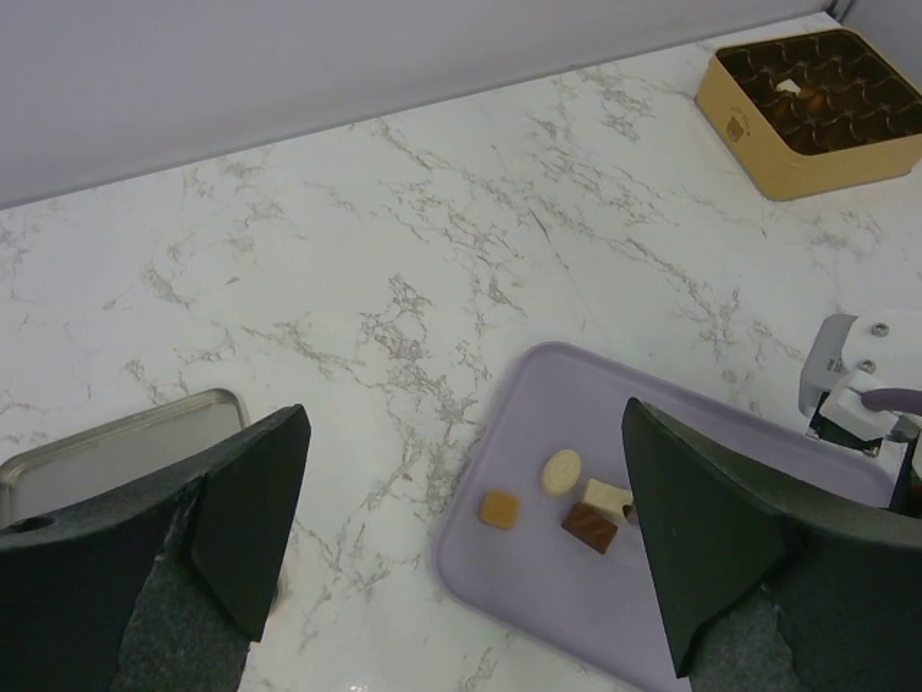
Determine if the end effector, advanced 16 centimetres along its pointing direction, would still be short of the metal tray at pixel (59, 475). no
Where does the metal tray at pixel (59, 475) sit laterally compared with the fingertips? From here, 31.3 centimetres to the left.
